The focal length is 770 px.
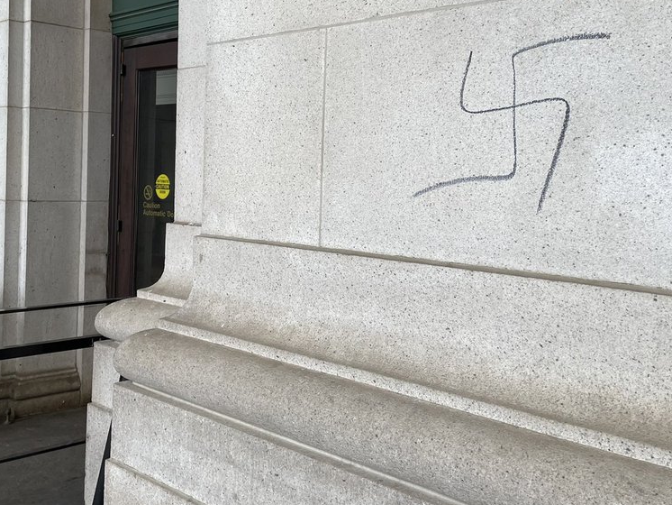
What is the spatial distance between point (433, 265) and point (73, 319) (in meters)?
5.64

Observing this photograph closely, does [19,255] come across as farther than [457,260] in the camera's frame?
Yes

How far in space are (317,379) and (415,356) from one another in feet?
1.06

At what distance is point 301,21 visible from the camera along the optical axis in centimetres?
256

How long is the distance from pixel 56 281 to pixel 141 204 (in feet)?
3.46

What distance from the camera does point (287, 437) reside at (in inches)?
94.8

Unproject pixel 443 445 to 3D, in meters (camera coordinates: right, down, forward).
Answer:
(0.27, 0.48, 1.97)

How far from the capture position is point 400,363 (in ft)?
7.40

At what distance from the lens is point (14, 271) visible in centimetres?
691

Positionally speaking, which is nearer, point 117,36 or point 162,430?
point 162,430

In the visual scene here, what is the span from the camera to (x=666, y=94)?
5.70 feet

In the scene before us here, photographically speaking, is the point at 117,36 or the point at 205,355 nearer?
the point at 205,355

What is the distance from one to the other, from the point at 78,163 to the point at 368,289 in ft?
17.7

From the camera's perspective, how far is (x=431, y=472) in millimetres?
1985

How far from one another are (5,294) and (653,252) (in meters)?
6.35

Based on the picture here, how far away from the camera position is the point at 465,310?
2.11 metres

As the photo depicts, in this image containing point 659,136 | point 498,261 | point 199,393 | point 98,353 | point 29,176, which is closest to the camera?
point 659,136

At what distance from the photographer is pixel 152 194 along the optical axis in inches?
267

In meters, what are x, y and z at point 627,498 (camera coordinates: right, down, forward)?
(0.61, 0.51, 1.66)

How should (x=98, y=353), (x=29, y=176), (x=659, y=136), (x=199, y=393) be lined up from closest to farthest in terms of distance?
(x=659, y=136), (x=199, y=393), (x=98, y=353), (x=29, y=176)

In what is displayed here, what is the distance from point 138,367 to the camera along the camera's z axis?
290 cm

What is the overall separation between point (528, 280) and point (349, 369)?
64cm

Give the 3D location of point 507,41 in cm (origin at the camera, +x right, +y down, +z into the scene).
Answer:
(46, -56, 201)
